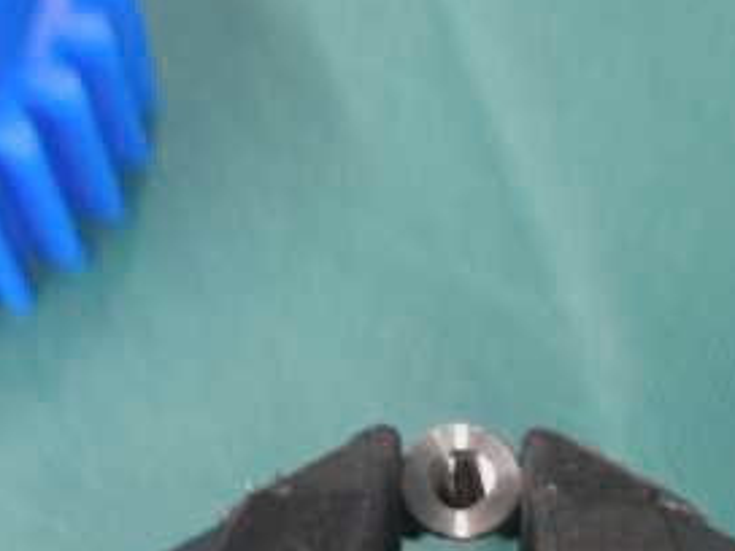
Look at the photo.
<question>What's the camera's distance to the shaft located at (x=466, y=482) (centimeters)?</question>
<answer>14.6 centimeters</answer>
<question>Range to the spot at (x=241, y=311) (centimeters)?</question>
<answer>24.7 centimeters</answer>
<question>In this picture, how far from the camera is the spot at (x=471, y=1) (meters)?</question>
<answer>0.272 meters</answer>
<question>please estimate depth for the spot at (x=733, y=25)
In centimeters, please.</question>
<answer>26.7 centimeters</answer>
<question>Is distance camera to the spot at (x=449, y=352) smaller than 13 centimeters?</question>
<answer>no</answer>
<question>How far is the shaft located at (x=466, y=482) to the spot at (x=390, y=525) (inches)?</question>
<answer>0.4 inches</answer>
